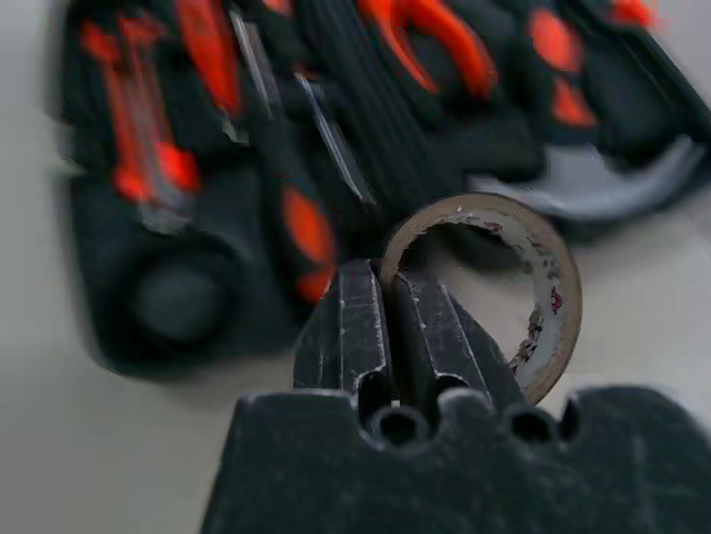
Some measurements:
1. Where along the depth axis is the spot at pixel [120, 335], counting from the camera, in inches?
6
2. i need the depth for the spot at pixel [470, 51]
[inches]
9
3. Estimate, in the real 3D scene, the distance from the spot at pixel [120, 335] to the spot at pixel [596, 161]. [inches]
8
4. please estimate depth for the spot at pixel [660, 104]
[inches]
8
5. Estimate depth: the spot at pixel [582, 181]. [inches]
7
